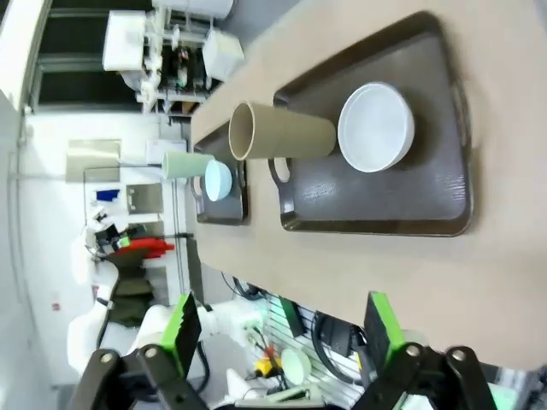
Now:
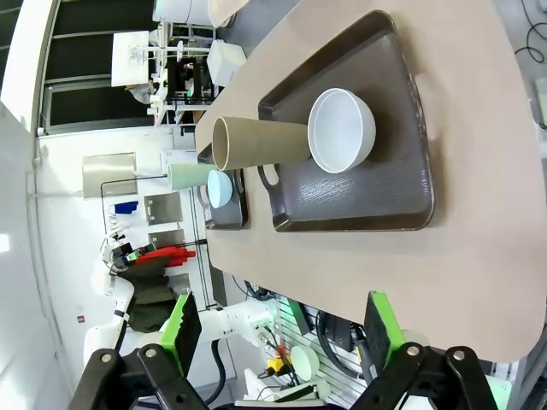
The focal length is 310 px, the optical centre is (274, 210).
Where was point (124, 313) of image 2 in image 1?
[107, 301]
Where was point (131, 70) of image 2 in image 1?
[124, 55]
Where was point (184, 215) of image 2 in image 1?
[165, 207]
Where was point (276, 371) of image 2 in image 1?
[264, 374]
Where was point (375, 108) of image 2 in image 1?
[414, 109]
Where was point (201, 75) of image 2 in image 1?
[195, 65]
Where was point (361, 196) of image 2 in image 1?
[389, 199]
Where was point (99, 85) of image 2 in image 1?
[91, 68]
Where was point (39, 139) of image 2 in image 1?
[26, 118]
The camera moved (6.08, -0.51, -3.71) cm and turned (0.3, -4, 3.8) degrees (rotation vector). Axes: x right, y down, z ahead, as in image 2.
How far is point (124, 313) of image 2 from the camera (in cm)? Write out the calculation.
Same point in image 1: (107, 301)
Lens distortion: too large to triangulate
Estimated depth ≈ 111.6 cm
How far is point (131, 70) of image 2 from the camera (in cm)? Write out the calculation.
Same point in image 1: (124, 55)
Lens distortion: too large to triangulate
Estimated depth ≈ 288.1 cm
